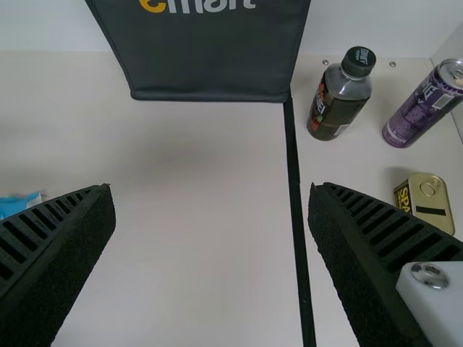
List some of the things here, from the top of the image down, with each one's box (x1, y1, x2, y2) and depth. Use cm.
- black emart bag: [86, 0, 310, 102]; 44.1 cm
- dark plastic bottle: [307, 46, 376, 140]; 39.5 cm
- purple drink can: [382, 59, 463, 148]; 37.9 cm
- yellow spam can: [394, 173, 455, 236]; 41.7 cm
- blue plastic package: [0, 192, 42, 220]; 43.8 cm

